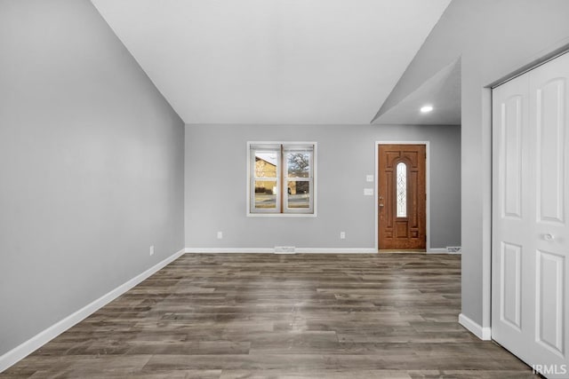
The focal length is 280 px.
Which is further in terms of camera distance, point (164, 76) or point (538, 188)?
point (164, 76)

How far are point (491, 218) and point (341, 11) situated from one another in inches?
97.6

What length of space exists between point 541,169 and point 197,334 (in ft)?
9.19

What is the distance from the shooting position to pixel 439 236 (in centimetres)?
541

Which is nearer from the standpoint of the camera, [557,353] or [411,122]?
[557,353]

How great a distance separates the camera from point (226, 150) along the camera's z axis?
5445 millimetres

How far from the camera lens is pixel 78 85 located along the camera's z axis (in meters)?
2.57

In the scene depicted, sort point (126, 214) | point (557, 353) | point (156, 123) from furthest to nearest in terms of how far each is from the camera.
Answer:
point (156, 123) > point (126, 214) > point (557, 353)

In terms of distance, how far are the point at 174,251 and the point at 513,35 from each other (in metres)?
5.13

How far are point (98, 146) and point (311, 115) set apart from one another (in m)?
3.41

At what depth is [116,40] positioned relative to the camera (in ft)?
10.4

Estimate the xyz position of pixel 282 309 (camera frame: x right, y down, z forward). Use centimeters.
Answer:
(-2, 121, 281)

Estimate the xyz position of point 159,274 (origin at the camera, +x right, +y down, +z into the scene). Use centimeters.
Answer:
(-181, 123, 403)

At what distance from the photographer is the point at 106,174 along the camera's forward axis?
3004 mm

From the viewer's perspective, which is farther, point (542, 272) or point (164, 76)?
point (164, 76)

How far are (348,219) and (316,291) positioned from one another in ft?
7.73

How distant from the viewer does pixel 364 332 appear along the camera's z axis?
7.73 feet

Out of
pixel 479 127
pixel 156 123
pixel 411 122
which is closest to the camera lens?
pixel 479 127

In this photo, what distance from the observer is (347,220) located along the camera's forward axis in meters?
5.41

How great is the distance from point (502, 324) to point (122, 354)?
9.39ft

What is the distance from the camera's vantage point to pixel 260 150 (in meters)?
5.57

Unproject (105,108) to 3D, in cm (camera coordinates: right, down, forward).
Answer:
(-191, -86, 297)

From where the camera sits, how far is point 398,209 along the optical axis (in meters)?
5.46
